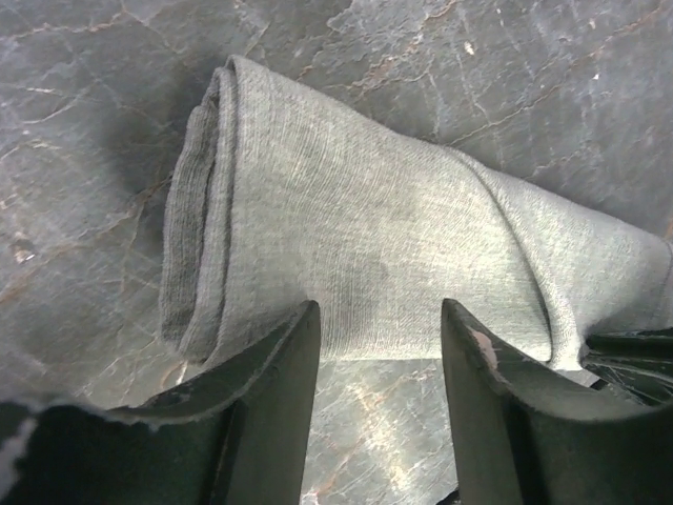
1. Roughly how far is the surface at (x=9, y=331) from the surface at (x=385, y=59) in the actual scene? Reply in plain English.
The Euclidean distance from the surface at (x=9, y=331) to the surface at (x=385, y=59) measures 5.9in.
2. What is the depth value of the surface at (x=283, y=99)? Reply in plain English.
Measured from the camera, the surface at (x=283, y=99) is 5.1in away.
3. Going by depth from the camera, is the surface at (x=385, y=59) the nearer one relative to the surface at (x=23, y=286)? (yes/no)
no
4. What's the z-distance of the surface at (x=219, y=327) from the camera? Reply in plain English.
The distance between the lens and the surface at (x=219, y=327) is 5.2in.
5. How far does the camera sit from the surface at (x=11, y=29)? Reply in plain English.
From where the picture was taken, the surface at (x=11, y=29) is about 4.9in away.
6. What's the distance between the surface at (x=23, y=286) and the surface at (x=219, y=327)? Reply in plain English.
The estimated distance from the surface at (x=219, y=327) to the surface at (x=23, y=286) is 2.4in.
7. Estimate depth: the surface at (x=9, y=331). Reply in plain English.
The depth of the surface at (x=9, y=331) is 5.7in.
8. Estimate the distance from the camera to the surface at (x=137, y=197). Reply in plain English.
Along the camera's viewing axis, the surface at (x=137, y=197) is 5.8in out.
